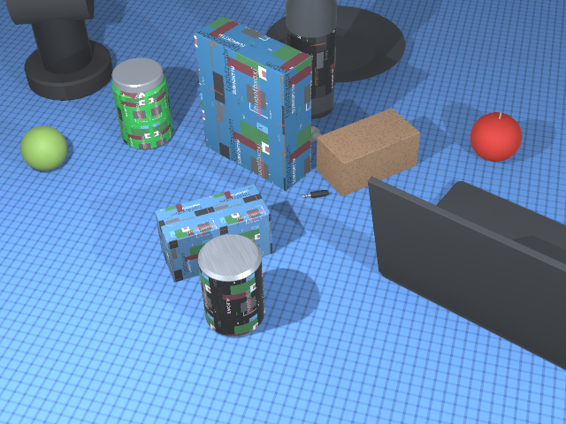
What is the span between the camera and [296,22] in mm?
1190

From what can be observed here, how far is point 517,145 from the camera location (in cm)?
118.6

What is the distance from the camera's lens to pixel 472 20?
1.509m

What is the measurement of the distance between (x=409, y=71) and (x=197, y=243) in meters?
0.562

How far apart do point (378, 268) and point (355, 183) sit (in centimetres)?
16.6

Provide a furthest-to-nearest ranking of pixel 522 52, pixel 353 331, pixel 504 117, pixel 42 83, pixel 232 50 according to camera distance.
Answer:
pixel 522 52
pixel 42 83
pixel 504 117
pixel 232 50
pixel 353 331

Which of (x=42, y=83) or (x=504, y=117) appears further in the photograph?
(x=42, y=83)

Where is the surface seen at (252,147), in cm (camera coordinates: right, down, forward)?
(-4.4, -9.2, 117.7)

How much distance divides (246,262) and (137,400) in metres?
0.200

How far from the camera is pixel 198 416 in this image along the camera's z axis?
3.004ft

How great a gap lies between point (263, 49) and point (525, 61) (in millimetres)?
553

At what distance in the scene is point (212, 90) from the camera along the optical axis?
3.819 ft

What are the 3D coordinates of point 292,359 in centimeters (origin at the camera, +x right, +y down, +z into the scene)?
(1.1, 17.5, 97.0)

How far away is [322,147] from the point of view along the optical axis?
1168 millimetres

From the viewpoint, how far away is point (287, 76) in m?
1.051

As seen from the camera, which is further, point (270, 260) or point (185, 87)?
point (185, 87)

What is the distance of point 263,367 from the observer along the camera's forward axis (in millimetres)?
961
